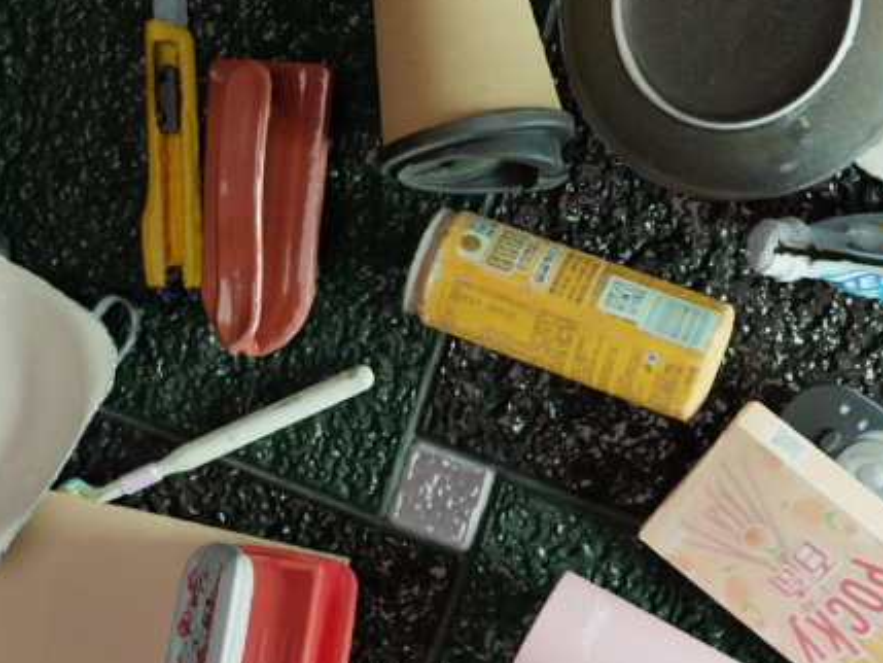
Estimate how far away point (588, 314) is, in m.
0.860
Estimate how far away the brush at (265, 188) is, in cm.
93.0
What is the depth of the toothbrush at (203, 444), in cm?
98.4
